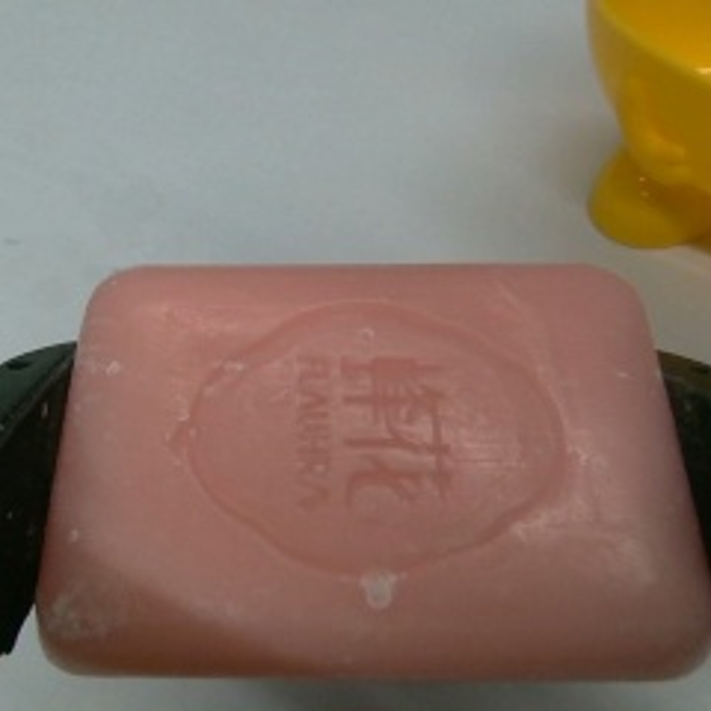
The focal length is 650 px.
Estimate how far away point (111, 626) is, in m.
0.068
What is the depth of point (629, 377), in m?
0.078
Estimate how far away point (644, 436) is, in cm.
7.5
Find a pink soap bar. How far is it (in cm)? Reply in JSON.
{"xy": [371, 493], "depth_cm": 7.2}
